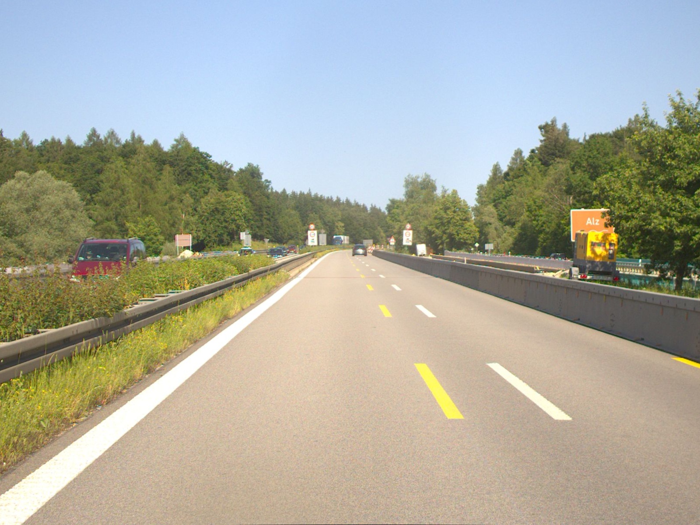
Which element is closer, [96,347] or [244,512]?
[244,512]

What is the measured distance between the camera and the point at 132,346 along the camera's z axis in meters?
16.7

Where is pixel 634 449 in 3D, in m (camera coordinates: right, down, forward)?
(2.08, 1.36, 10.98)

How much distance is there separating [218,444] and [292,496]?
2354 mm

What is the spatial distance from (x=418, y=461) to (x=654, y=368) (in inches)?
328

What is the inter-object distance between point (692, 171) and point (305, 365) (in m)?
29.0

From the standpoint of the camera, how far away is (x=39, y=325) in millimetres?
14159

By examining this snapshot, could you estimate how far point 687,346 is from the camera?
20.5 meters

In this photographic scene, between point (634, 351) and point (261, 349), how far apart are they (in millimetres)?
5163

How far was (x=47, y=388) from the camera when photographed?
12.4 meters

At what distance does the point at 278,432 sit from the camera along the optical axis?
1197 cm

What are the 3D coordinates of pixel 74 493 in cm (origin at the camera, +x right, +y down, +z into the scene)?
(-166, 138, 905)

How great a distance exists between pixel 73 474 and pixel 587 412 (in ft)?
17.5

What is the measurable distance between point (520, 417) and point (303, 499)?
445 cm

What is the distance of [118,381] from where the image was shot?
14.1 m

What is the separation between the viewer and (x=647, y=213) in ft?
175

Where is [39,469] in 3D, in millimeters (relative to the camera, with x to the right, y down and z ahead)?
(-2078, 1377, 10042)

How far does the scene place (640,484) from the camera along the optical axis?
31.1 ft

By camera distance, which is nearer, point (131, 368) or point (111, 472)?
point (111, 472)

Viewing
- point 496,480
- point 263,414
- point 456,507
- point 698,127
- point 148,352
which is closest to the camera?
point 456,507

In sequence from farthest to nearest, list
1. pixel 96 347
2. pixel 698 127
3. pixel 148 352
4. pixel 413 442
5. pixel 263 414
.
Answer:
pixel 698 127
pixel 148 352
pixel 96 347
pixel 263 414
pixel 413 442

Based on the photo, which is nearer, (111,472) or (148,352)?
(111,472)

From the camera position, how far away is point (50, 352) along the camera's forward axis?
43.0 feet
